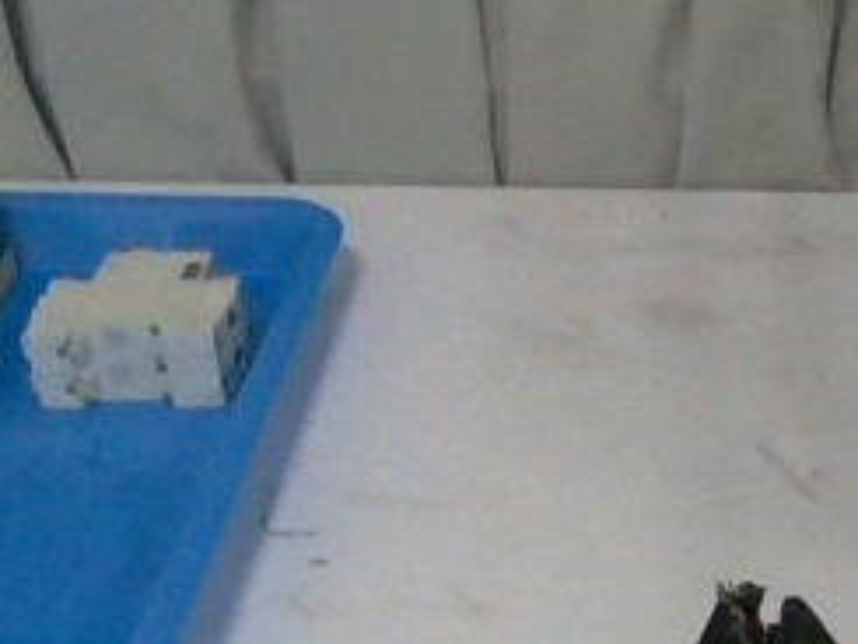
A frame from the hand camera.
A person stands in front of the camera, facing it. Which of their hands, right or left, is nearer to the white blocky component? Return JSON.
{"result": "right"}
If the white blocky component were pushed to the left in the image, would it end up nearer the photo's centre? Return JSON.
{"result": "no"}
